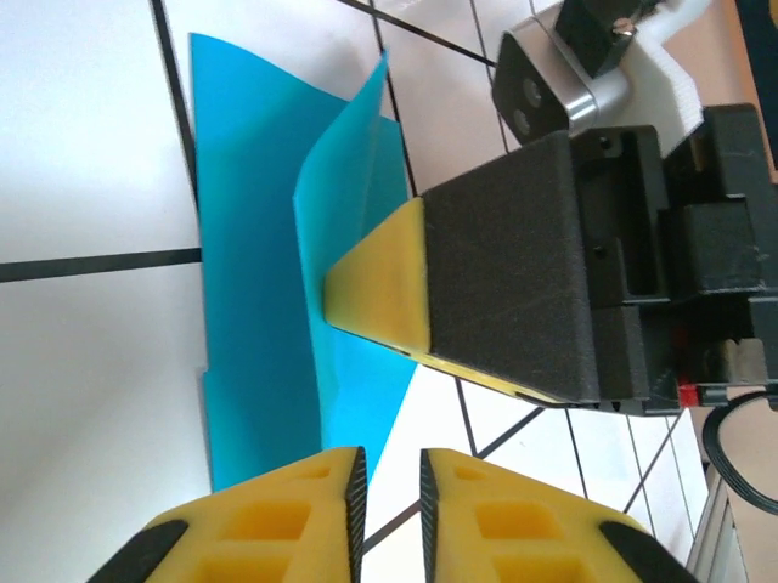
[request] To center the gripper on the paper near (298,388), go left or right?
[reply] I'm going with left.
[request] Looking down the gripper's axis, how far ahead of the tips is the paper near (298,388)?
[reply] Approximately 5.0 cm.
